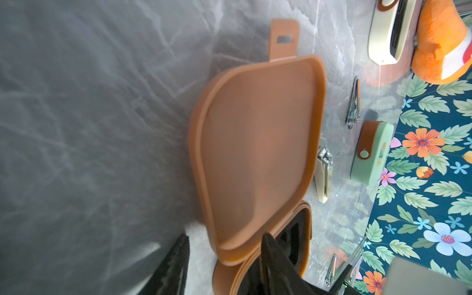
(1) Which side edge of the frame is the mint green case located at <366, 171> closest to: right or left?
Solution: right
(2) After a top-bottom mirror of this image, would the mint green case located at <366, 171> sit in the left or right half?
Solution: right
